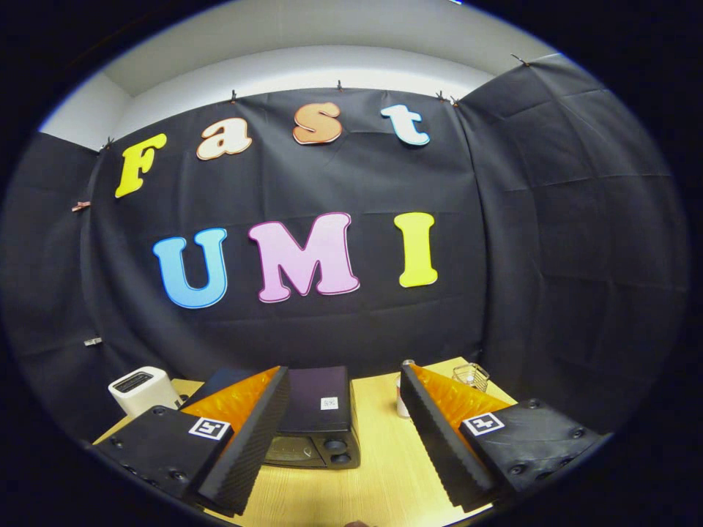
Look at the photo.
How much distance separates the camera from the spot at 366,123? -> 34.2 inches
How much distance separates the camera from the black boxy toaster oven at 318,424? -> 10.6 inches
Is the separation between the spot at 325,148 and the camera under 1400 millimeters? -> yes
